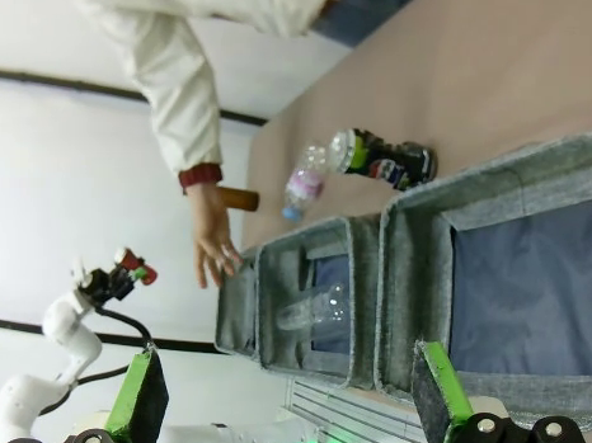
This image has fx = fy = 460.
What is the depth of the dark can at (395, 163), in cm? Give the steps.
Physical size: about 14.0 cm
Edge pixels: (330, 146), (435, 174)
Size in the image = sqrt((435 - 330)^2 + (174 - 146)^2) = 109 px
Depth = focal length * physical size / size in the image = 460 * 14.0 / 109 = 59.1 cm
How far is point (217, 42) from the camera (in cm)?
173.2
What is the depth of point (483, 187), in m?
0.43
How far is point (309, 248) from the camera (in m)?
0.79
